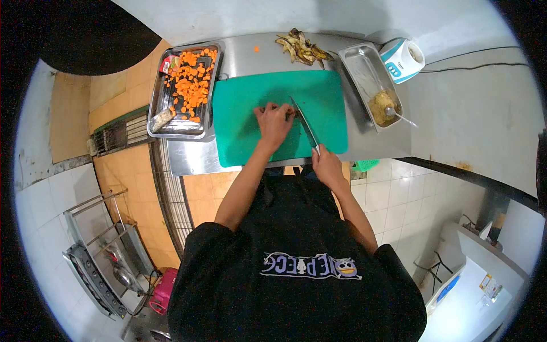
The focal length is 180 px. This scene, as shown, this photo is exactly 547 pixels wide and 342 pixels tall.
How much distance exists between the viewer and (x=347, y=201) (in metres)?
0.449

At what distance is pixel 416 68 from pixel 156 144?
182.9 centimetres

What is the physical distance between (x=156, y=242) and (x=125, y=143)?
3.477 feet

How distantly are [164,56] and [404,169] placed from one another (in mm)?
2047

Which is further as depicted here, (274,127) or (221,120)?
(221,120)

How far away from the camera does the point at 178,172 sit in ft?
1.844

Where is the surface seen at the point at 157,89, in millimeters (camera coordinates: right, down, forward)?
(-465, -310, 467)

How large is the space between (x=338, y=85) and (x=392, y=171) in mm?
1297

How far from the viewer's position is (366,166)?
128.2cm

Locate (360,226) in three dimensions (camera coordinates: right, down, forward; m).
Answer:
(0.210, 0.142, 0.423)

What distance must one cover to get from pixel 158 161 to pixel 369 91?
1.646 metres

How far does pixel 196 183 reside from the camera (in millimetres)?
1317

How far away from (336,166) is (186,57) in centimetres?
65.7

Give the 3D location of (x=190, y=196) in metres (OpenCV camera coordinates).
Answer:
(-0.791, 0.202, 1.338)

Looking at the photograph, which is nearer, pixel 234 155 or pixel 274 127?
pixel 274 127

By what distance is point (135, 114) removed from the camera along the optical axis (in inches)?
48.86

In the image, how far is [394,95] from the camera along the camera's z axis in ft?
1.743

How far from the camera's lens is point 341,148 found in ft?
1.930

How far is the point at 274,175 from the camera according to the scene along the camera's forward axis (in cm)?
57.2

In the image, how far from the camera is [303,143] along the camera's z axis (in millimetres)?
575
